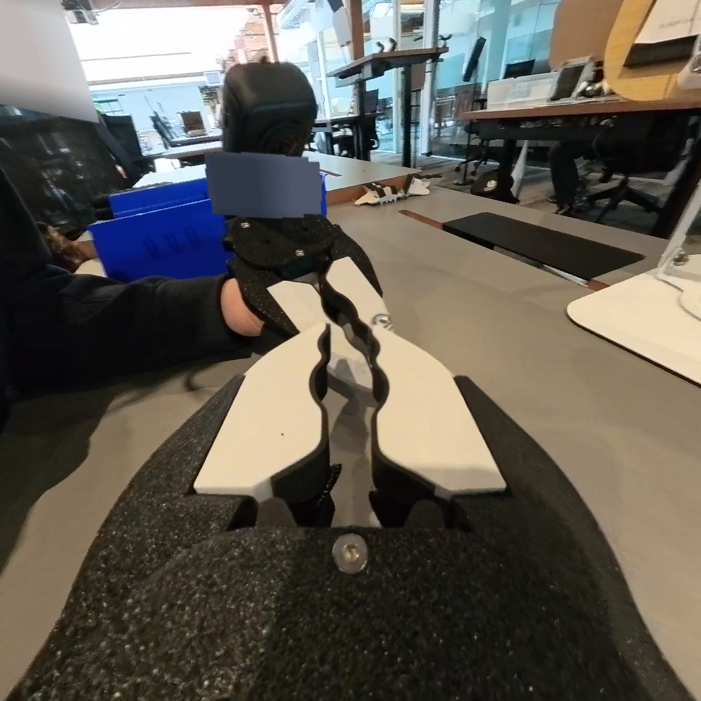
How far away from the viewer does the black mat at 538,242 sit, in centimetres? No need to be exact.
The depth is 40cm.

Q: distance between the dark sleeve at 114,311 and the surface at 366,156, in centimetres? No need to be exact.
Close to 455cm.

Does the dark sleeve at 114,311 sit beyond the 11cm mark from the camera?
yes

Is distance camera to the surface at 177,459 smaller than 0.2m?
yes

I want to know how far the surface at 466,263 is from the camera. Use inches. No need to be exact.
Around 15in.

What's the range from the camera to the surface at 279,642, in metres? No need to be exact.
Maybe 0.04m.

